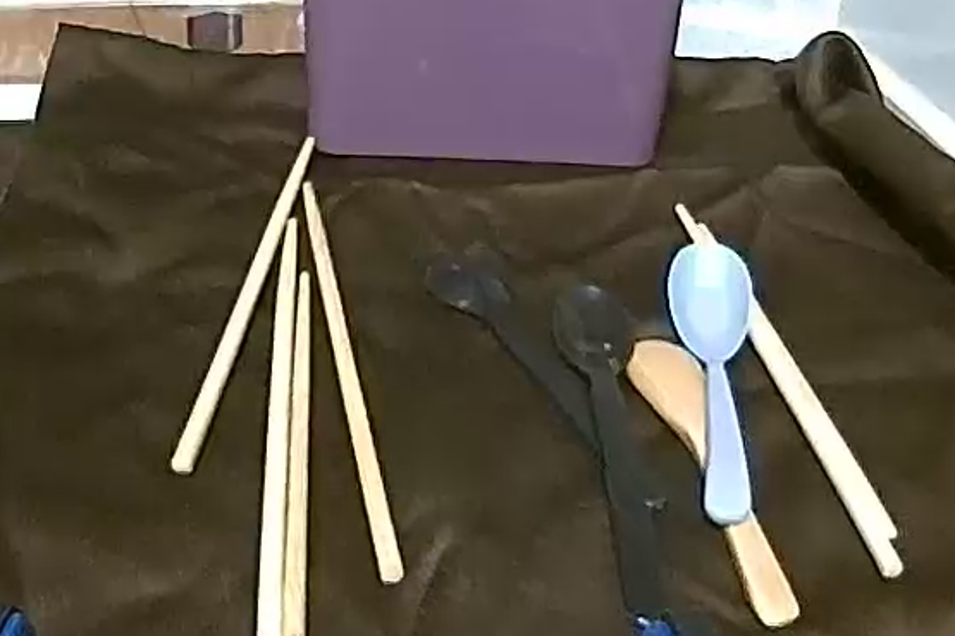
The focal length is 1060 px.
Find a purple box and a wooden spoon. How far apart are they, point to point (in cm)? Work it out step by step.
Purple box: pixel (477, 42), depth ≈ 48.6 cm
Wooden spoon: pixel (668, 382), depth ≈ 36.7 cm
Difference across the image ≈ 16.5 cm
Depth difference = 48.6 - 36.7 = 11.9 cm
Distance = sqrt(difference across the image^2 + depth difference^2) = sqrt(16.5^2 + 11.9^2) = 20.3 cm
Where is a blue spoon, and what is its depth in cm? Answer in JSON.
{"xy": [706, 289], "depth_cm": 40.4}
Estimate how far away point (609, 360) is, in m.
0.38
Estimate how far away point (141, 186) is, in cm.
47.0
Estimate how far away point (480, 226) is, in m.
0.47
